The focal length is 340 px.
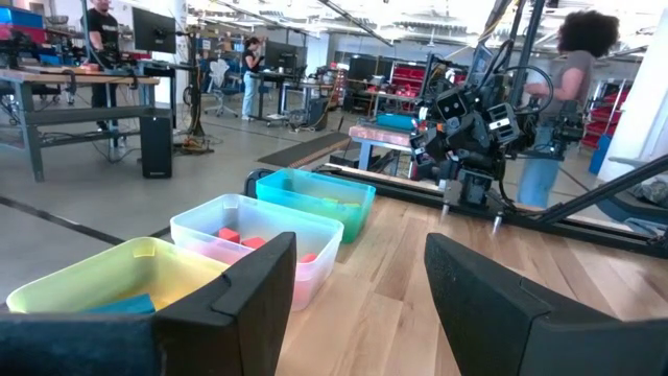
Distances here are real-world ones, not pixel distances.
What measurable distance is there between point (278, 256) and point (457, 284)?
0.046 meters

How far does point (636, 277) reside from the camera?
1.775 ft

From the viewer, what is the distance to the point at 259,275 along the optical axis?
0.245ft

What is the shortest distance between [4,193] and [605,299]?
3.406m

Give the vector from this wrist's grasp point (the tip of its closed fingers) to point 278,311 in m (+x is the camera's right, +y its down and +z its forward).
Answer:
(-0.025, 0.011, -0.026)

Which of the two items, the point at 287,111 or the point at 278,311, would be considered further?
the point at 287,111

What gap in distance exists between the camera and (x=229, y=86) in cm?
509.3

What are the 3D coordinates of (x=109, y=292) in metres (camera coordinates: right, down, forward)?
(-0.221, 0.099, 0.325)

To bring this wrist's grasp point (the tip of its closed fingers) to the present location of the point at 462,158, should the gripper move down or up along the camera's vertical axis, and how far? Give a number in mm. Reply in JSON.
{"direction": "up", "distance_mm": 86}

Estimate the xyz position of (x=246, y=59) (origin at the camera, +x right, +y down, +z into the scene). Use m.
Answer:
(-1.288, -1.895, 4.830)

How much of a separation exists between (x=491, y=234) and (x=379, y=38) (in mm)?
4437

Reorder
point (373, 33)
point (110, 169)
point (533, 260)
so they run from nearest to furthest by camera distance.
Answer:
point (533, 260)
point (110, 169)
point (373, 33)

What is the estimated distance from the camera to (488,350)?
0.072 m

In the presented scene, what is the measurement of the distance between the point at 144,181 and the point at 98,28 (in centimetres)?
136.9

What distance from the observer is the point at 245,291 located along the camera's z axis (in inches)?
2.63

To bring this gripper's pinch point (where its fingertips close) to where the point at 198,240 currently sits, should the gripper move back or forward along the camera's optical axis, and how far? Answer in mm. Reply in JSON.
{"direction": "forward", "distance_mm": 258}

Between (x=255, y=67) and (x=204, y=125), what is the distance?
1.165 m

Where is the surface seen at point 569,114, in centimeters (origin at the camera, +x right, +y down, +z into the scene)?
(36.0, -11.9, 51.7)

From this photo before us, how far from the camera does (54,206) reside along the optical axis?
2.354 metres

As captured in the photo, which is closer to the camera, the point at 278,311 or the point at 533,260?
the point at 278,311

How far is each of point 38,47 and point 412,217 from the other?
3.616 meters

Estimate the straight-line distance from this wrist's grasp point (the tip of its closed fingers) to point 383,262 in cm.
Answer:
39.2

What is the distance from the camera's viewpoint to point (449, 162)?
30.84 inches

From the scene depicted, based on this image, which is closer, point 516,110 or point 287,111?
point 516,110

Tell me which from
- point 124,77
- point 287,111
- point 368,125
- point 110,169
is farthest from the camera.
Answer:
point 287,111

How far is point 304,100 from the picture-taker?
484.0 centimetres

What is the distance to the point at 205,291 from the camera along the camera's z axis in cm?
6.7
